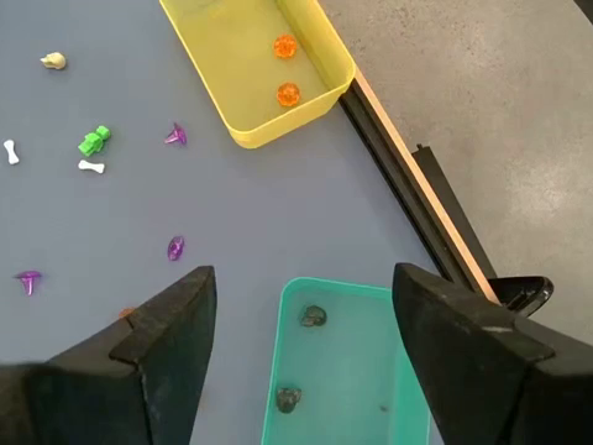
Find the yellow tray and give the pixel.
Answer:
(230, 111)

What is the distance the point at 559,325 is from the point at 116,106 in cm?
135.6

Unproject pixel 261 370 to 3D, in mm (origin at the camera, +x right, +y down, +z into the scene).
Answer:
(-33, 137, 372)

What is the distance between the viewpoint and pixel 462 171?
130.5 cm

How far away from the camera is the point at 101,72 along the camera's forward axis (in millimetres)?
410

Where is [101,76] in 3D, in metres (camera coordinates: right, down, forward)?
(-0.207, -0.156, 0.410)

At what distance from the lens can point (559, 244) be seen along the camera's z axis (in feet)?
4.25

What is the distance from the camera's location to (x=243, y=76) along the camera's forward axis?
0.42m

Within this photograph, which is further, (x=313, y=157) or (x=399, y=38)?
(x=399, y=38)

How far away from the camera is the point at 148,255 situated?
1.255ft

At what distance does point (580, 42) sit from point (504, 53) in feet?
0.86

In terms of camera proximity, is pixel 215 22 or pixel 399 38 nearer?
pixel 215 22

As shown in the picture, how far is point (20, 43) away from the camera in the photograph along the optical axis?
1.343ft

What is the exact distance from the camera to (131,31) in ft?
1.38

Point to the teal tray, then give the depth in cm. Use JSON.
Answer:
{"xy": [347, 371], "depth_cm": 37.8}

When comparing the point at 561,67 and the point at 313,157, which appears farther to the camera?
the point at 561,67

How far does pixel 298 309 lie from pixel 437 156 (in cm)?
106.4

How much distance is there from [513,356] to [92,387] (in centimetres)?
6.0

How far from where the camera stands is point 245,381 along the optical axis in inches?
14.55
